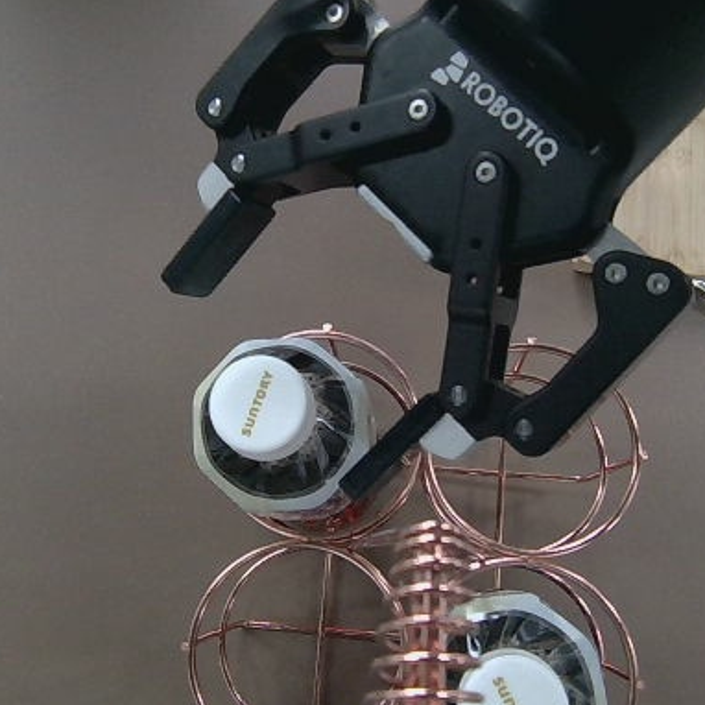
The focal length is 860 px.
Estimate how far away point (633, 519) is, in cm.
46.8
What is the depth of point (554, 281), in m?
0.496
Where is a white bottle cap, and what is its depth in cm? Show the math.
Location: (261, 401)
Edges: (224, 369), (301, 446)
Apparent span = sqrt((301 - 224)^2 + (446 - 369)^2) = 109 px
Physical span ≈ 3.3 cm
Depth = focal length * physical span / apparent span = 860 * 3.3 / 109 = 26.0 cm
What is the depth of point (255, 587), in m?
0.451
